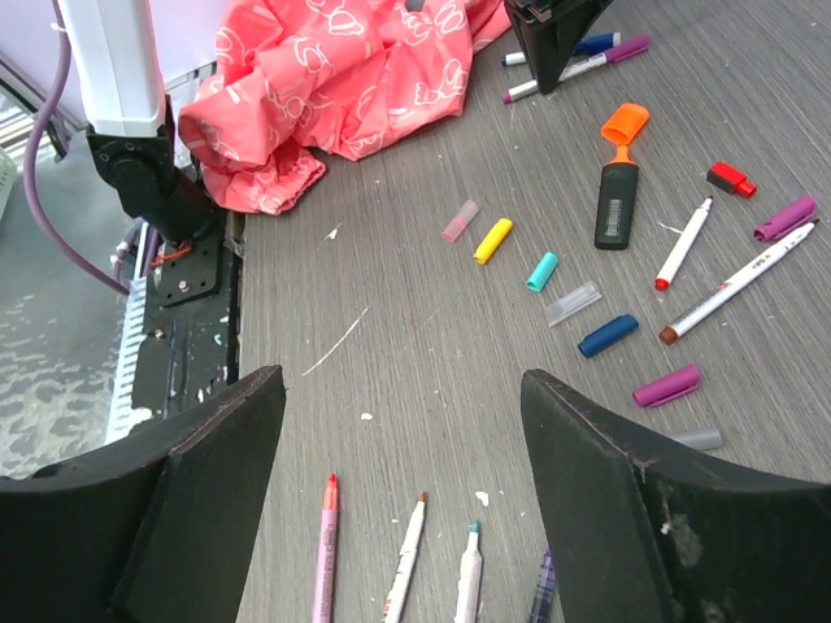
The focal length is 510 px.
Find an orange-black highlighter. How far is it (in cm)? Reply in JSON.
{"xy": [618, 178], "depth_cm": 39.5}
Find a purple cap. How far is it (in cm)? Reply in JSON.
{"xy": [679, 383], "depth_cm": 31.8}
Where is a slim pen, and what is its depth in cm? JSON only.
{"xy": [325, 580], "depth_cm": 33.5}
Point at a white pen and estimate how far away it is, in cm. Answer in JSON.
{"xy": [682, 247], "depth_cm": 36.2}
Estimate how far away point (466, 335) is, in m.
0.394
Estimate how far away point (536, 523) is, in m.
0.317
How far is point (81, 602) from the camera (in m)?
0.062
